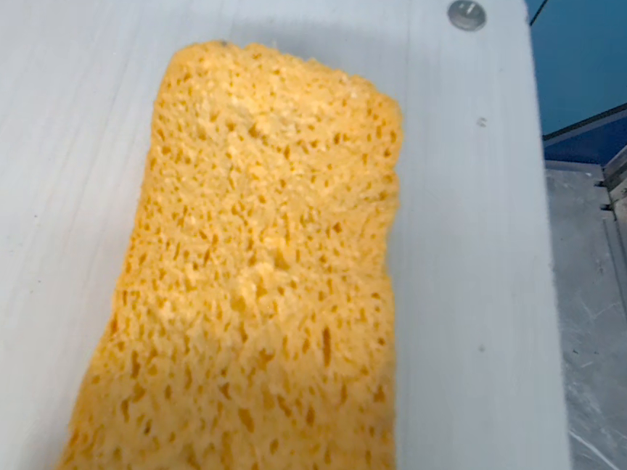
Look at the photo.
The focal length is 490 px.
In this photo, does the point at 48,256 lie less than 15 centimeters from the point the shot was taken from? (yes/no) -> yes
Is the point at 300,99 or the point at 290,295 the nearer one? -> the point at 290,295
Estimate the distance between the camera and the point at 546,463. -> around 11.4 centimeters
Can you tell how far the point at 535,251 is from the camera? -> around 13.7 centimeters
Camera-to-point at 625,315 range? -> around 56.0 centimeters
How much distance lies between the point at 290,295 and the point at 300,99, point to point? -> around 4.3 centimeters
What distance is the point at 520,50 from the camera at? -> around 17.2 centimeters
